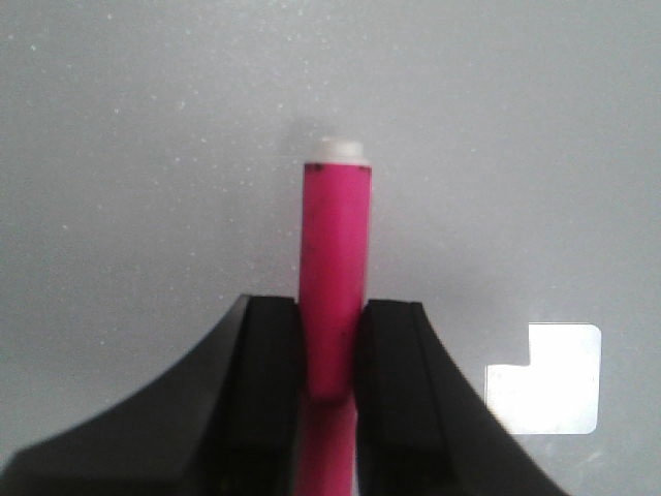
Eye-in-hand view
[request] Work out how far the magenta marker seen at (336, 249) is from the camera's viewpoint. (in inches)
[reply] approx. 4.2 in
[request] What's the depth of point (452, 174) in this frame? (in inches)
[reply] approx. 6.0 in
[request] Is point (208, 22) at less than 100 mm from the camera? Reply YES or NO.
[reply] NO
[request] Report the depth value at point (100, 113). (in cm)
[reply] approx. 14.9 cm
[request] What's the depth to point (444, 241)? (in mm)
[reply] approx. 154 mm
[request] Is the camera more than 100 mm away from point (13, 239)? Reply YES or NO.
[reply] YES
